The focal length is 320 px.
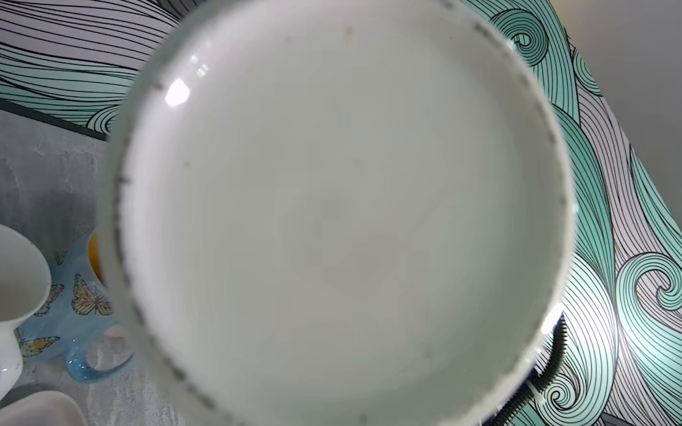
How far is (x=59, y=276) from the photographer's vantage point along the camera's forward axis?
0.302m

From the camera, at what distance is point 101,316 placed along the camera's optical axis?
12.40 inches

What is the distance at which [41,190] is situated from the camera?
43.5 cm

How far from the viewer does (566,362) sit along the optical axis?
2.230 feet

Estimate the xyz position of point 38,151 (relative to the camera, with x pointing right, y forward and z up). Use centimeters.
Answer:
(-40.2, 45.9, 7.7)

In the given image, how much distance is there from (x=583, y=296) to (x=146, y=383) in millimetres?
822

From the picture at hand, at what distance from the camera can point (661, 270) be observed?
2.192 ft

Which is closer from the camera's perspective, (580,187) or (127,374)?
(127,374)

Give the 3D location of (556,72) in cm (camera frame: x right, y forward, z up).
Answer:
(49.8, 70.9, 30.3)

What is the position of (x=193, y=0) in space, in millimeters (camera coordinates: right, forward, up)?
(-211, 479, 288)

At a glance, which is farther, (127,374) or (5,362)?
(127,374)

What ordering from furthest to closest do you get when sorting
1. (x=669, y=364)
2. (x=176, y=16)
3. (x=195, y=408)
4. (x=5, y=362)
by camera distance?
(x=669, y=364) → (x=176, y=16) → (x=5, y=362) → (x=195, y=408)

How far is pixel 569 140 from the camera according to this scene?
27.48 inches

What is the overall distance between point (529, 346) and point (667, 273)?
3.008ft

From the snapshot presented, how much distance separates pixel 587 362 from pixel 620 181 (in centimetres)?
38.3

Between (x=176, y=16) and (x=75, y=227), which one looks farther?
(x=176, y=16)

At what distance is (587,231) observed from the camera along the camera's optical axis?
0.686 m

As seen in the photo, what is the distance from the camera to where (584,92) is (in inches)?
27.57

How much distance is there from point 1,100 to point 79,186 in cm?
13.3

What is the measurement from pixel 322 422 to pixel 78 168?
1.962 ft

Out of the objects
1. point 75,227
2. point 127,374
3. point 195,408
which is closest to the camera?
point 195,408

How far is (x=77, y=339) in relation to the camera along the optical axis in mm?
328

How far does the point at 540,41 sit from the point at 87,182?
3.038 ft
